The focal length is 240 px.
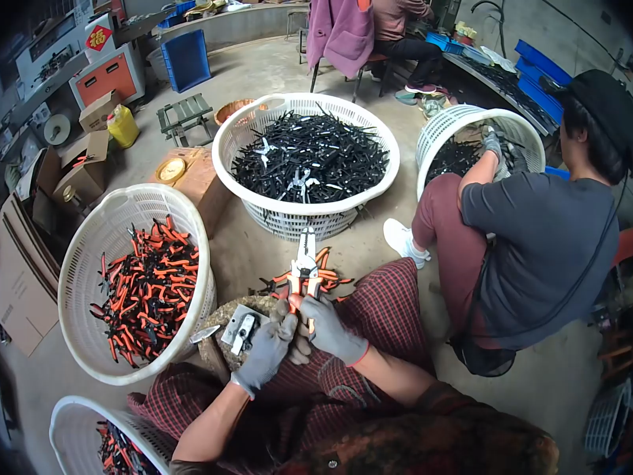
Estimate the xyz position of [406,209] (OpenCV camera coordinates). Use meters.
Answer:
(0.415, -0.132, 1.074)

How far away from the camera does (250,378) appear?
0.960 feet

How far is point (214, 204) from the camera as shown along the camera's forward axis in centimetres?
90.9

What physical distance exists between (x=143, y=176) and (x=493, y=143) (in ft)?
5.230

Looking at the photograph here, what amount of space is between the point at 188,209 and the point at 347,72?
120.6 centimetres

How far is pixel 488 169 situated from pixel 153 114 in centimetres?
220.1

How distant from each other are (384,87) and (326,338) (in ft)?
6.521

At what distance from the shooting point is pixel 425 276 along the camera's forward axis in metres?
0.923

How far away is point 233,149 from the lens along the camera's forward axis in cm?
90.2

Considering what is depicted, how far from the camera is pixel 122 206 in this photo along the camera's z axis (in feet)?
2.271

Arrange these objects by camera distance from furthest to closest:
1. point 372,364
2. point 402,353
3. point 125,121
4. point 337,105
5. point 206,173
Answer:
point 125,121
point 337,105
point 206,173
point 402,353
point 372,364

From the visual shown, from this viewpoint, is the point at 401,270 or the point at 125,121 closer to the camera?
the point at 401,270

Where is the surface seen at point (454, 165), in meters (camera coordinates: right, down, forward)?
(0.648, -0.348, 0.986)

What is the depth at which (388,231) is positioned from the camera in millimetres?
1001

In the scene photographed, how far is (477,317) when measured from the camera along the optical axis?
0.497m

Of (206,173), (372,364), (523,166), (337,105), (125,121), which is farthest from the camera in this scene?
(125,121)

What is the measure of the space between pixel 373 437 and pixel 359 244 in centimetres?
81.5

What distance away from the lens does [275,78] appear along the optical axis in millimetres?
1708

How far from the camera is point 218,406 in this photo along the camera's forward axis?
27.0 cm

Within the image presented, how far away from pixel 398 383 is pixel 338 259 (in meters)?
0.646

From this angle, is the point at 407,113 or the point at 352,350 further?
the point at 407,113

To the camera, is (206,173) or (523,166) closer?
(523,166)

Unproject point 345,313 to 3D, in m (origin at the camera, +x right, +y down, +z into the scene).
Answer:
(0.063, 0.165, 0.512)
